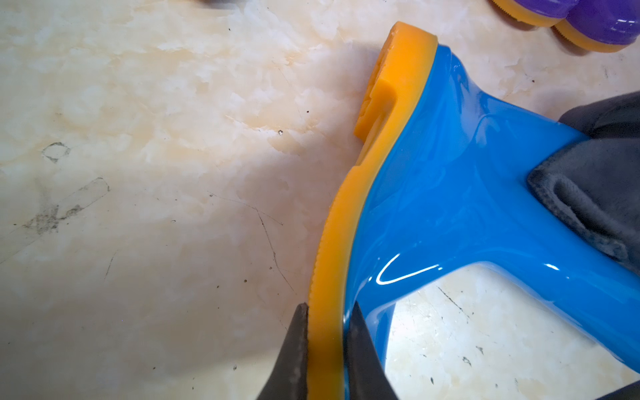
Input: The surface at (93, 182) is how far from the surface at (293, 228) (centimetres)?
Output: 13.2 centimetres
Input: How far apart are the surface at (524, 346) and the surface at (354, 335) in real space, point to point (centimetres)?
Output: 19.2 centimetres
Input: Which object lies further away from the lens, the surface at (581, 92) or the surface at (114, 127)?
Output: The surface at (581, 92)
Input: What's the 3D distance the surface at (581, 92) to the surface at (114, 127) (centimetres)?
Output: 42.4 centimetres
Input: depth check: the surface at (555, 132) vs the surface at (93, 182), which is farther
Output: The surface at (555, 132)
Input: Please identify which of the surface at (293, 228) and the surface at (354, 335) is nearest the camera.
Output: The surface at (354, 335)
